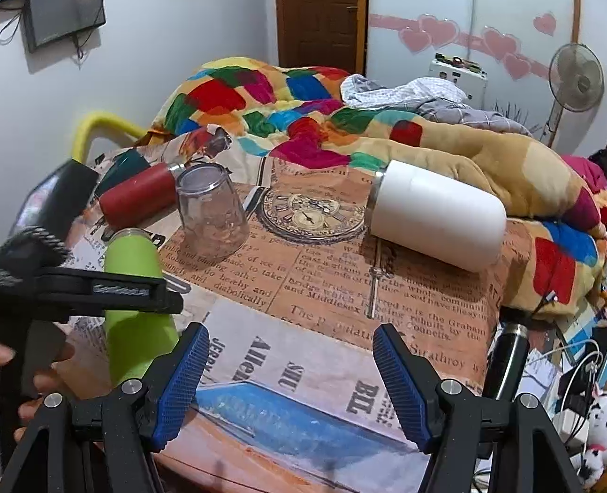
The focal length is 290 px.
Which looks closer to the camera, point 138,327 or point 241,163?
point 138,327

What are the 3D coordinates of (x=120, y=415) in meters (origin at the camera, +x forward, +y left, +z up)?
(0.058, 0.050, -0.046)

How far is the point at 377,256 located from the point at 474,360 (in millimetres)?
146

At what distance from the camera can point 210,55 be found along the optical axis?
170.5 cm

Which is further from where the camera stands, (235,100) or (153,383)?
(235,100)

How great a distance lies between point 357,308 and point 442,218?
113 mm

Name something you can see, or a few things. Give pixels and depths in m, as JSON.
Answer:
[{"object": "newspaper-print tablecloth", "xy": [321, 274], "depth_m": 0.285}, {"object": "colourful blanket", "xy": [297, 105], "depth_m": 0.854}, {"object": "green cup", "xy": [137, 339], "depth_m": 0.154}, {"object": "white cup", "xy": [437, 218], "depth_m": 0.244}]

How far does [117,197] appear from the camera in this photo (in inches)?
12.26

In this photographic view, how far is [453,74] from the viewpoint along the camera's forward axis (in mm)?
1299

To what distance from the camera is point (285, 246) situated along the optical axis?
12.28 inches

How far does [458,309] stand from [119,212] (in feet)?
1.32

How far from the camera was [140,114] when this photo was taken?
133.2 centimetres

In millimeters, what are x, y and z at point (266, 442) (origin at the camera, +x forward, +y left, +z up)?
(179, 26, -146)

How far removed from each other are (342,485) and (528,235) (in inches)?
20.10

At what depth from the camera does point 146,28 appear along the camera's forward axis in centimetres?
109.2

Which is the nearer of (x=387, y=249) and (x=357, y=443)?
(x=357, y=443)

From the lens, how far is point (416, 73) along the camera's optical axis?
5.389ft

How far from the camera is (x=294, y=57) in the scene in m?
2.41
